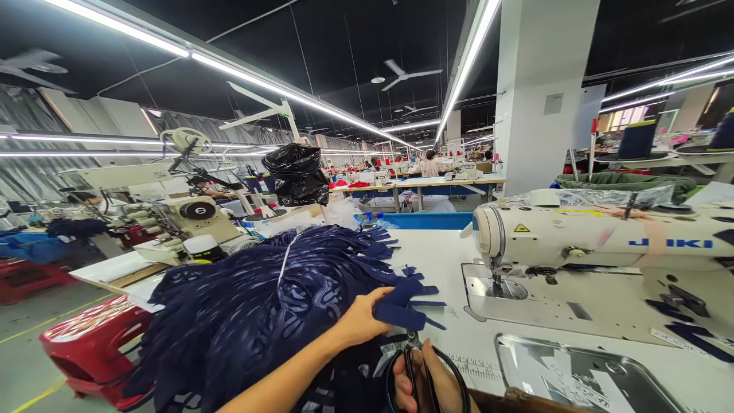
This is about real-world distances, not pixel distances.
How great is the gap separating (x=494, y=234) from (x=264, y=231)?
3.432 feet

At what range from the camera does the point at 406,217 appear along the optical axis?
3.299 ft

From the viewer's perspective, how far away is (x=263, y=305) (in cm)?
32.9

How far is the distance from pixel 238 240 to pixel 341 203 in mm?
484

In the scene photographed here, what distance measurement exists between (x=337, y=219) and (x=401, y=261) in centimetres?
50.6

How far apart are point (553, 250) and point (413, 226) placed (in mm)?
758

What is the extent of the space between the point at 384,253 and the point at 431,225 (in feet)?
1.662

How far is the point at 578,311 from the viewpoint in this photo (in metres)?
0.335

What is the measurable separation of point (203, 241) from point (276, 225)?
521mm

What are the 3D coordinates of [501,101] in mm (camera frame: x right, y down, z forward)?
(1606, -1787, 2323)

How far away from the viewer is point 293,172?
0.556 m

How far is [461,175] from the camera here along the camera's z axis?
2026 mm

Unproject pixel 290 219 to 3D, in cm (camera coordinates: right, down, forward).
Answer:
(-50.0, 9.8, 105.9)

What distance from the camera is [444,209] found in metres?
1.931

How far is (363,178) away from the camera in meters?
2.417

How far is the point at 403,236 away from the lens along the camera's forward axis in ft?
2.385

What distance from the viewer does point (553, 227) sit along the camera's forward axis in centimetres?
27.2

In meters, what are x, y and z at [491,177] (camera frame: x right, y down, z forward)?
(1.327, -0.446, 2.091)
